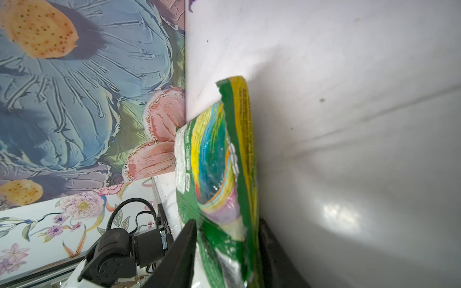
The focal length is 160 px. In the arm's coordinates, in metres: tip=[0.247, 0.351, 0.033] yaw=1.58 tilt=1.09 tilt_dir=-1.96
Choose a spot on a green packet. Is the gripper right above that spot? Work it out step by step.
Green packet: pixel (216, 195)
Spot straight below the gripper: (222, 228)
Offset right in the image ≈ 0.010 m (as if seen from straight overhead; perspective puts the point's pixel left of the landing spot)
Offset up in the image ≈ 0.025 m
Image right, in the arm's axes = (cos(yaw), sin(yaw)) = (cos(1.58), sin(1.58)) = (-0.009, 1.000)
Image up, in the arm's axes = (-sin(yaw), cos(yaw)) = (-1.000, -0.009)
Move = offset right × image right + offset up × image up = 0.010 × (-0.009, 1.000) + 0.025 × (-1.000, -0.009) = (-0.025, 0.010) m
Goal = tip + move = (0.247, 0.351) + (-0.025, 0.010) = (0.222, 0.361) m
Length of the move = √((-0.025)² + 0.010²) = 0.027 m
Lined up (within 0.02 m)? 0.027 ≥ 0.02, so no
